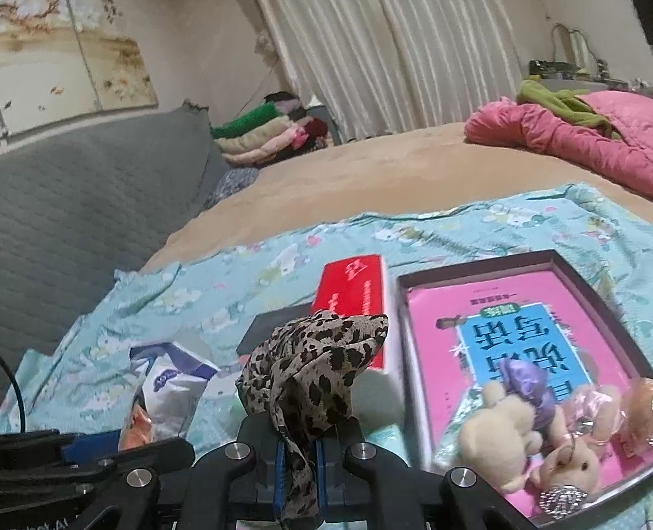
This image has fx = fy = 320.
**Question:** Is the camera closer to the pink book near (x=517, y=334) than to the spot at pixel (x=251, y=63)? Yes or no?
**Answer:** yes

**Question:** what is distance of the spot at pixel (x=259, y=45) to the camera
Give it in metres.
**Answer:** 2.310 m

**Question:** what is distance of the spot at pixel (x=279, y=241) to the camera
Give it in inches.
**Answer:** 26.9 in

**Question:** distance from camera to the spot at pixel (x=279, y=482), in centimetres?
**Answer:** 6.4 cm

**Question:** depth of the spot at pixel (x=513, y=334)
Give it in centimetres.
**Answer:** 28.2 cm

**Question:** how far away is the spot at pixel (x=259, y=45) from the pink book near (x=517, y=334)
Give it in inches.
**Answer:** 117.0 in

